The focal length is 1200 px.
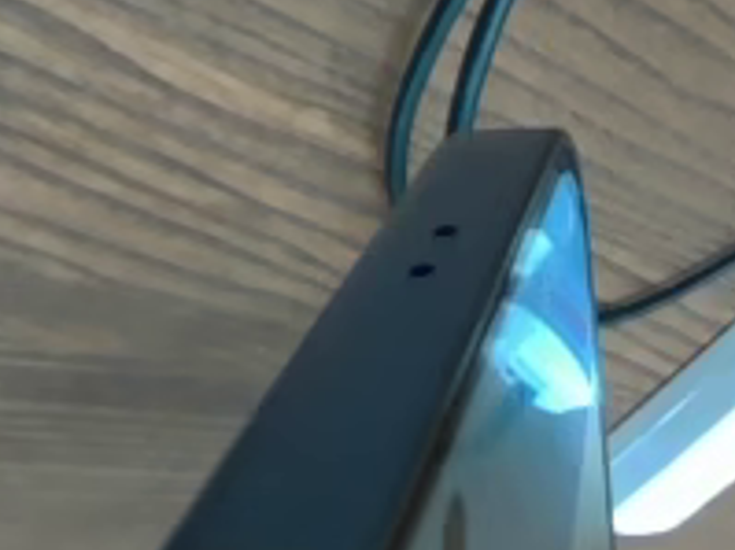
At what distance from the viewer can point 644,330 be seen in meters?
0.36

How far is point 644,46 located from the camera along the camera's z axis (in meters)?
0.26

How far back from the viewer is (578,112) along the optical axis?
0.27 metres

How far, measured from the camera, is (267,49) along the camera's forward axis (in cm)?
21.6

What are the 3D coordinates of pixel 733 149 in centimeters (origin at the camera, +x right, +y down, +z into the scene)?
(9.7, -3.3, 30.7)

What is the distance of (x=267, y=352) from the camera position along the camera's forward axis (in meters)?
0.29

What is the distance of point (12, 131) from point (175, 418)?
10.4 centimetres

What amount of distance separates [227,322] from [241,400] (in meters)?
0.03

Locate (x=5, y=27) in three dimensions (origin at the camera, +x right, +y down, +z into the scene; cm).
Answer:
(-5.5, -3.8, 19.0)

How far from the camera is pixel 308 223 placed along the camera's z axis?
25.7 cm

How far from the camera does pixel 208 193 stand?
0.24m

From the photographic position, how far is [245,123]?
0.745 feet

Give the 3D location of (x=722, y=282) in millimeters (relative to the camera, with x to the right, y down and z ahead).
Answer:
(111, 2, 364)

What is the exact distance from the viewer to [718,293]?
14.55 inches

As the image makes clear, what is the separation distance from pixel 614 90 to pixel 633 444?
0.586ft
